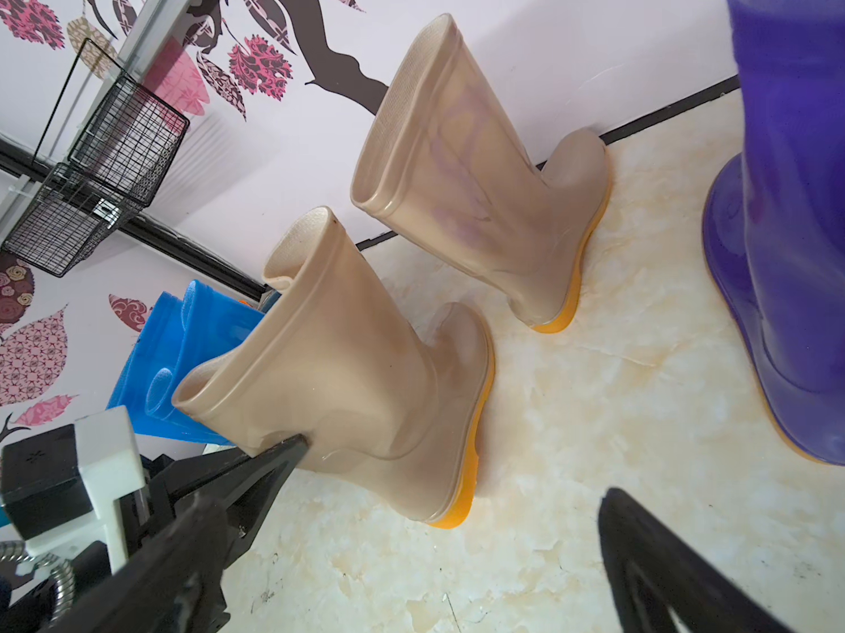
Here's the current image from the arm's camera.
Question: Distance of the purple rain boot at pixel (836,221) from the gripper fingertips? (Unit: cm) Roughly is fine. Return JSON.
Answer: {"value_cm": 19}

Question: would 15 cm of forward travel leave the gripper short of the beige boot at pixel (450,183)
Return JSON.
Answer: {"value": true}

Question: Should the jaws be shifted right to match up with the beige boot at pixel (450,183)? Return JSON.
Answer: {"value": true}

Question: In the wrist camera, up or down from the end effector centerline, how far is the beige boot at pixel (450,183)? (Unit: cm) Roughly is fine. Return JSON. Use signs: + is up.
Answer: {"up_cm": 3}

